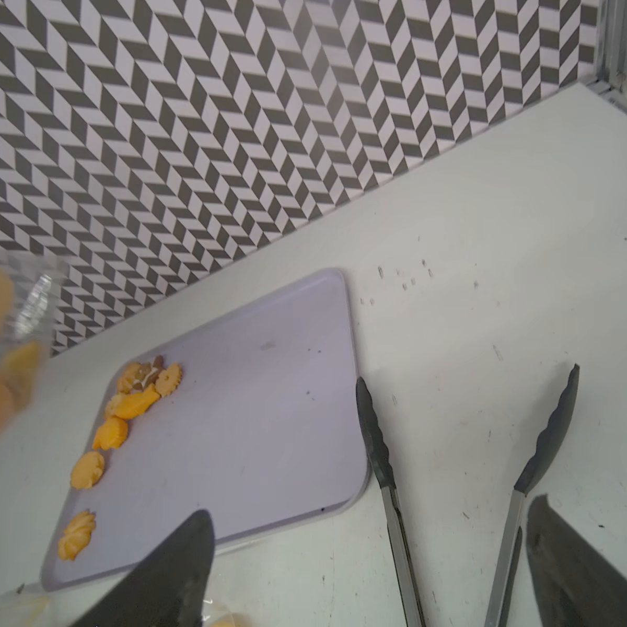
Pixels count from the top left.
How far from the tips of my gripper is the lilac plastic tray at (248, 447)? Use centimeters. -> 27.3cm
